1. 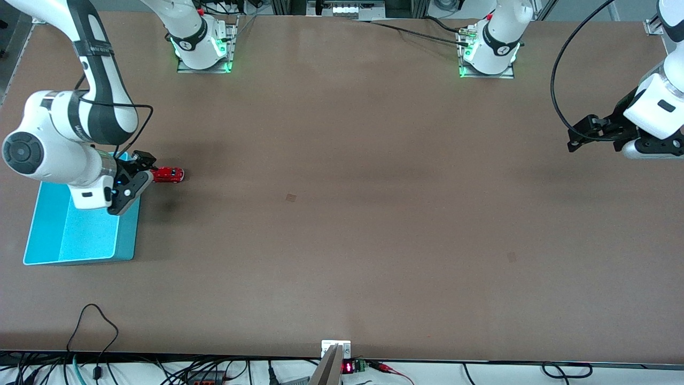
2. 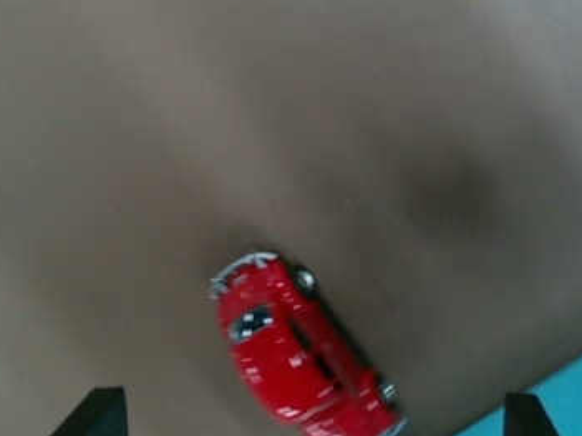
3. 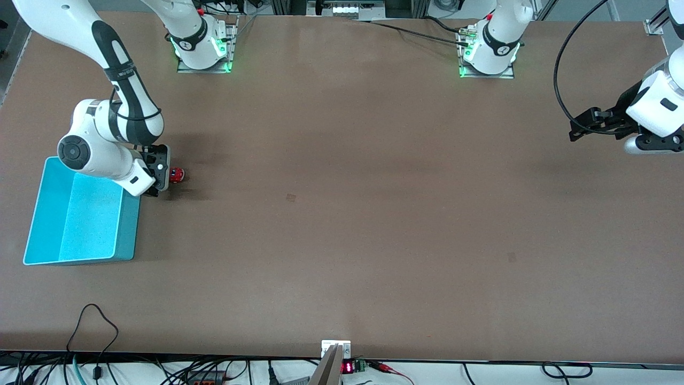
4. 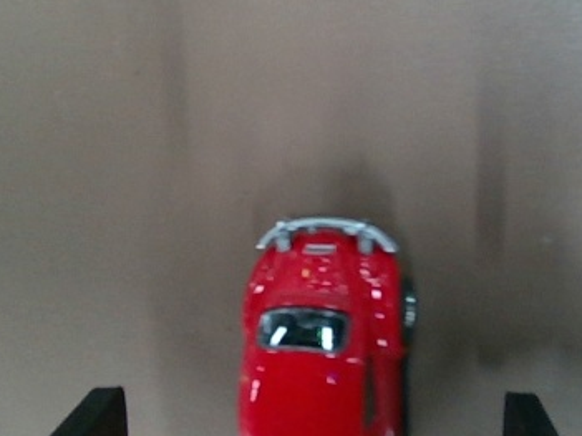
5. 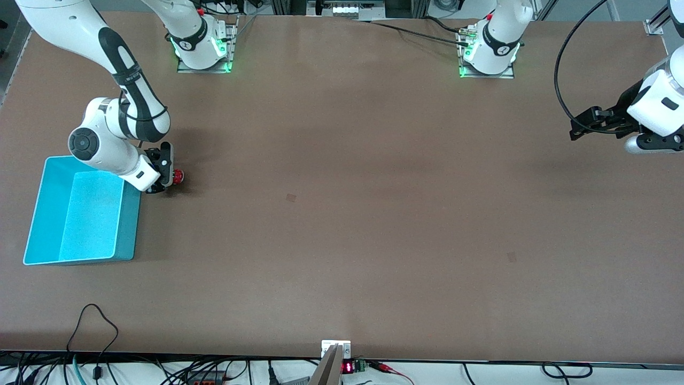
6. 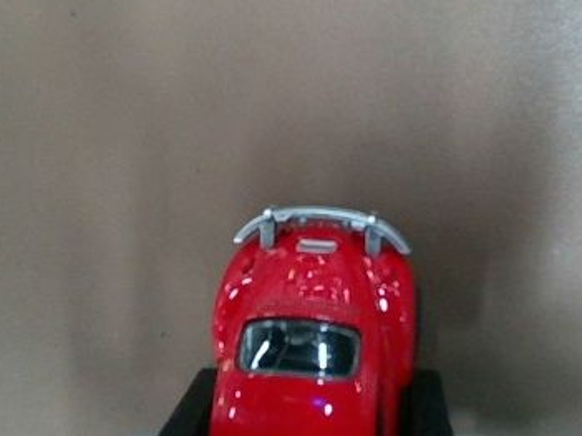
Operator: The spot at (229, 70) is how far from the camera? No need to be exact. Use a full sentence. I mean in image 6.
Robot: The depth of the spot at (229, 70) is 15 centimetres.
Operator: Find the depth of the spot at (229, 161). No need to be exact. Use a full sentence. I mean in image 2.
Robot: The camera is separated from the spot at (229, 161) by 30 centimetres.
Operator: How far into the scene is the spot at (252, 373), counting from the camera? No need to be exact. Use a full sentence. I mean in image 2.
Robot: The range from the camera to the spot at (252, 373) is 29 centimetres.
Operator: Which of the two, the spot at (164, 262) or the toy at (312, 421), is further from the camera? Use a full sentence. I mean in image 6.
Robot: Looking at the spot at (164, 262) and the toy at (312, 421), the one further back is the spot at (164, 262).
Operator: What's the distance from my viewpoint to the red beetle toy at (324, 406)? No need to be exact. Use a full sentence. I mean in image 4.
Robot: The camera sees the red beetle toy at (324, 406) at a depth of 15 centimetres.
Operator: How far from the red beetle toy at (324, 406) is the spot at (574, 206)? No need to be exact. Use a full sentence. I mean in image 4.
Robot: The direct distance between the spot at (574, 206) and the red beetle toy at (324, 406) works out to 8 centimetres.
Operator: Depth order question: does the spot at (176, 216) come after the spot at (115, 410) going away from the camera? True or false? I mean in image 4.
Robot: true
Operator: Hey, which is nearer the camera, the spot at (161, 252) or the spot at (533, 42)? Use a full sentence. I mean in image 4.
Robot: Of the spot at (161, 252) and the spot at (533, 42), nearest the camera position is the spot at (533, 42).
